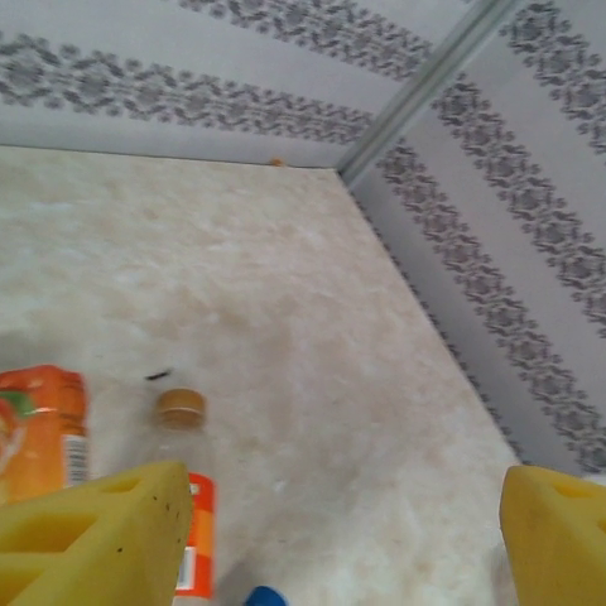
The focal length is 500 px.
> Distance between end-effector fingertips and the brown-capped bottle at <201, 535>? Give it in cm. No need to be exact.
Straight-line range from the fingertips to the brown-capped bottle at <201, 535>: 27 centimetres.
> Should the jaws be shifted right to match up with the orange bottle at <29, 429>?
nope
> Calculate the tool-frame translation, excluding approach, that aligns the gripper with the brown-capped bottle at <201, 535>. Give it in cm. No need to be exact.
To line the gripper up with the brown-capped bottle at <201, 535> in its own frame, it should move 9 centimetres to the left and 20 centimetres down.
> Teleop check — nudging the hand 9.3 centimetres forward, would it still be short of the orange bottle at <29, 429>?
yep
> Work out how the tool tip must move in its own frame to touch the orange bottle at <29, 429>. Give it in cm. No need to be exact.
Using the gripper's own axes, the move from the fingertips to the orange bottle at <29, 429> is 18 centimetres to the left, 12 centimetres down and 16 centimetres forward.
